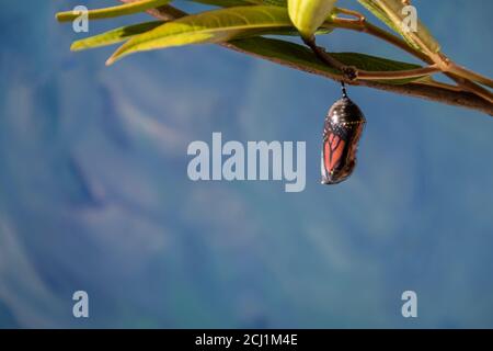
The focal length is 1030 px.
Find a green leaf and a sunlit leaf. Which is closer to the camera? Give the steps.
Green leaf: at (313, 61), depth ≈ 29.0 cm
Sunlit leaf: at (208, 27), depth ≈ 25.0 cm
Depths: 25.0 < 29.0
Closer to the camera: sunlit leaf
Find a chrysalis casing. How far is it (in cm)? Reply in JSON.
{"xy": [341, 139], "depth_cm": 33.2}
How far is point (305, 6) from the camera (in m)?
0.258
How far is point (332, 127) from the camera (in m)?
0.335
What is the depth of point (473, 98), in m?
0.301
